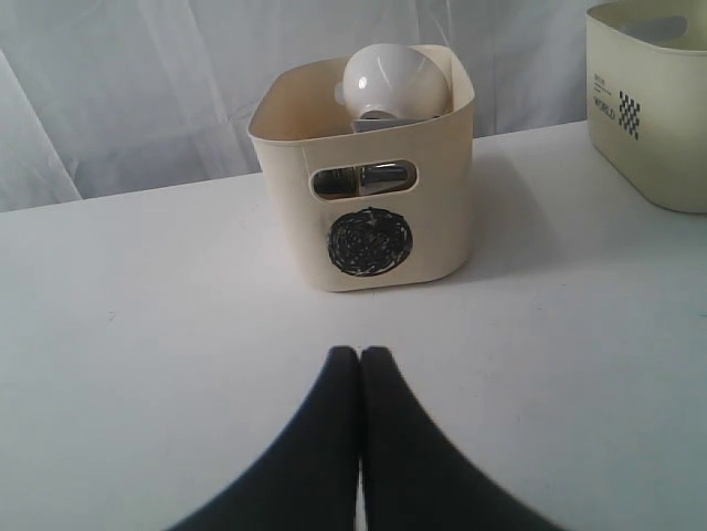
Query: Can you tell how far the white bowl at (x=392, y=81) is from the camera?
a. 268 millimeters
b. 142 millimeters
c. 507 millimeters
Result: c.
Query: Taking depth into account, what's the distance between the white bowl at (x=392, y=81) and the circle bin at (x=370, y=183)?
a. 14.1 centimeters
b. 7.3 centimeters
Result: a.
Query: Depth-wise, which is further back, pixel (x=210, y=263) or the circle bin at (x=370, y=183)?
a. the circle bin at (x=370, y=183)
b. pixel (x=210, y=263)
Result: b.
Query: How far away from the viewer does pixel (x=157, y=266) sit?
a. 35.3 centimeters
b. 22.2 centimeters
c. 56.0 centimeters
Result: c.
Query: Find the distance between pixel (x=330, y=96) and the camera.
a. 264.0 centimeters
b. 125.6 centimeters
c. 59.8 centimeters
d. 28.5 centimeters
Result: c.
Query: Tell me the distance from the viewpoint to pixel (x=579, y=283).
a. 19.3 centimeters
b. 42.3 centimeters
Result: b.
